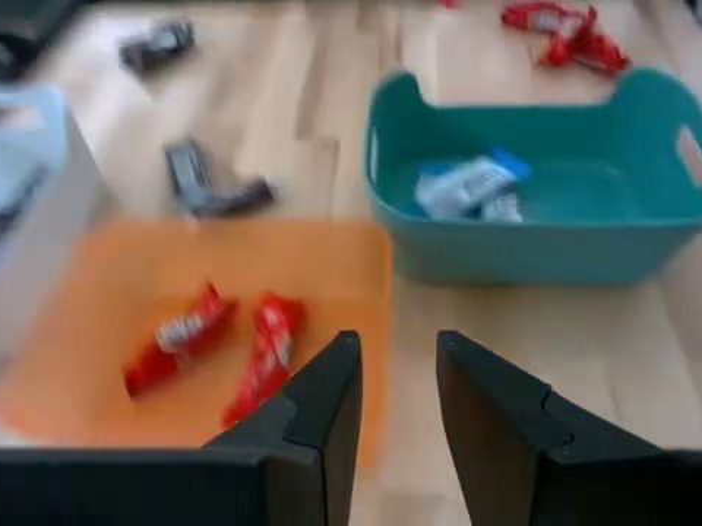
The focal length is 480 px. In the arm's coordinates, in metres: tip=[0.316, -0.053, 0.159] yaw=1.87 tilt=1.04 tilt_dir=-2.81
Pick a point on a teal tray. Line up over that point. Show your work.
Teal tray: at (617, 203)
Spot straight below the gripper: (393, 513)
Offset right in the picture ≈ 0.173 m
Offset up in the picture ≈ 0.201 m
Picture right, in the arm's axes = (cos(yaw), sin(yaw)) = (cos(1.87), sin(1.87)) = (-0.295, 0.956)
Picture up, in the arm's axes = (-sin(yaw), cos(yaw)) = (-0.956, -0.295)
Move = offset right × picture right + offset up × picture up = 0.173 × (-0.295, 0.956) + 0.201 × (-0.956, -0.295) = (-0.243, 0.106) m
New position = tip + move = (0.316, -0.053) + (-0.243, 0.106) = (0.073, 0.053) m
Distance to move = √((-0.243)² + 0.106²) = 0.265 m
Lined up before moving (within 0.02 m)? 0.265 ≥ 0.02, so no
